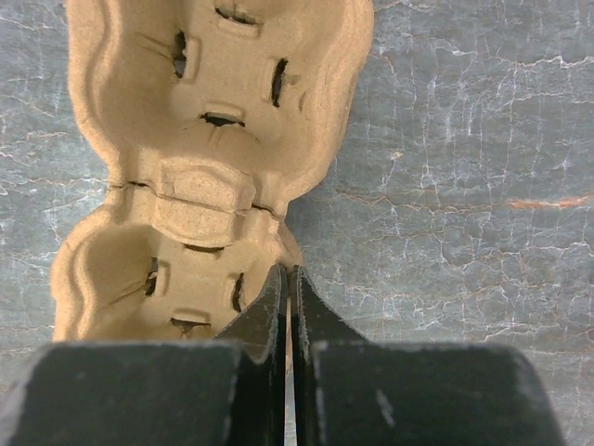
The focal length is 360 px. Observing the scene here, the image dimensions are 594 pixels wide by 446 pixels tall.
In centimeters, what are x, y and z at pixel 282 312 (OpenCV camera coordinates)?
(-0.3, 2.4, 9.9)

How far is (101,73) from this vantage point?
0.125 metres

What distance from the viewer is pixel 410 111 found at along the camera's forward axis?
0.208 m

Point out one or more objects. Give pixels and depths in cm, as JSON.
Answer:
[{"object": "cardboard cup carrier", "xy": [213, 140], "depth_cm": 14.8}]

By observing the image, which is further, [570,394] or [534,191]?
[570,394]

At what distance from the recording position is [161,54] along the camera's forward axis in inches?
5.82

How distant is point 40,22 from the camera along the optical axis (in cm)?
18.1

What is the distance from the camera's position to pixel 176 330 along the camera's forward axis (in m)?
0.169

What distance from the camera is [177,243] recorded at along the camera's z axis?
0.530ft

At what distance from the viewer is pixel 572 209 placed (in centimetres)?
23.2

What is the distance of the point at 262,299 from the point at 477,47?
19.2 centimetres

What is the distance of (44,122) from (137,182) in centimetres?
9.9

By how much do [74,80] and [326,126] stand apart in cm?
8.8

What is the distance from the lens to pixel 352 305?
0.235 m

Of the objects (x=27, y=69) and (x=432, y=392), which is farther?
(x=27, y=69)

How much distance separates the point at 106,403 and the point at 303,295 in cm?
8.1

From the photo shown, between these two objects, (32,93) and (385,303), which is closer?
(32,93)

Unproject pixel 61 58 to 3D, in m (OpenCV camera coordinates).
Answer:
(-0.121, -0.086, 0.186)
